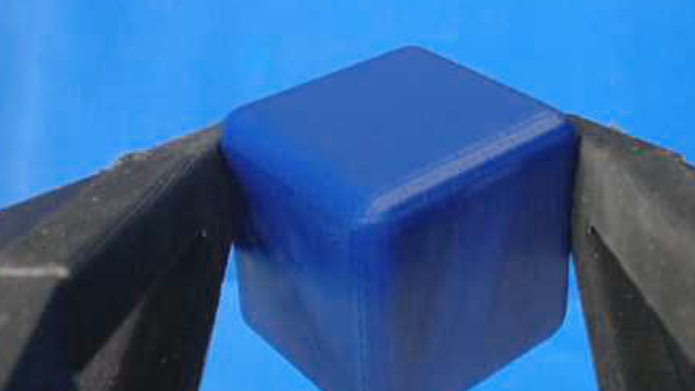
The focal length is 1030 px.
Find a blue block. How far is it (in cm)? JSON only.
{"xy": [402, 219], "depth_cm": 12.8}
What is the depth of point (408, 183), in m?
0.13
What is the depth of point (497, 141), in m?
0.14
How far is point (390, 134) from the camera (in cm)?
14.3
